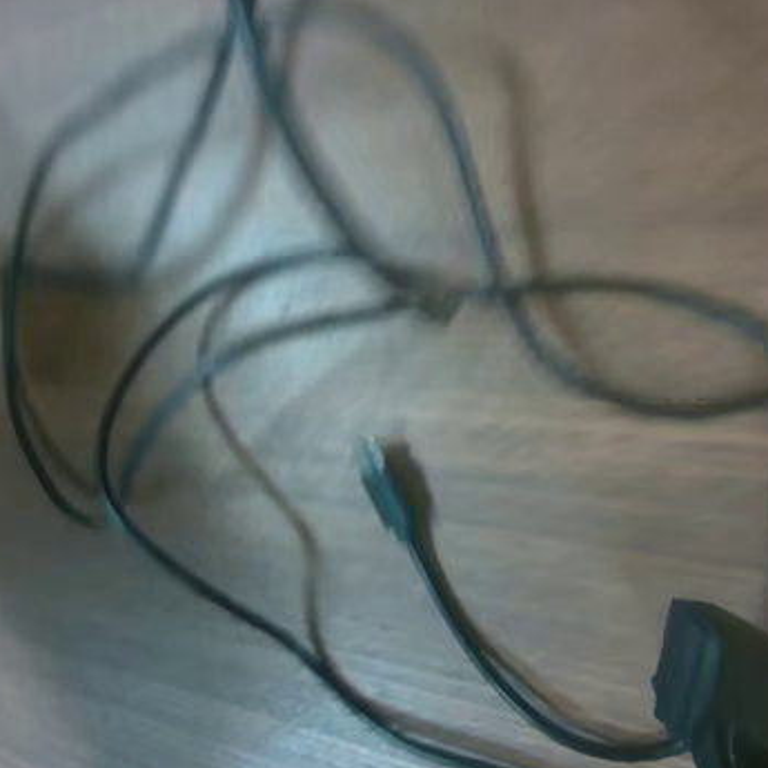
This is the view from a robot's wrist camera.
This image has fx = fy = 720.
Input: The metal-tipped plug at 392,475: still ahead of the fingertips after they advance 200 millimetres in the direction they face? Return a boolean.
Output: False
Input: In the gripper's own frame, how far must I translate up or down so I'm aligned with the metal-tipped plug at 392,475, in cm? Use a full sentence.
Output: In the tool frame, the vertical correction needed to align with the metal-tipped plug at 392,475 is 3.0 centimetres down.
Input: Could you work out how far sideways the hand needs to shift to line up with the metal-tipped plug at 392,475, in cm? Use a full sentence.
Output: The off-center distance of the metal-tipped plug at 392,475 from the gripper centerline is 1.6 centimetres right.
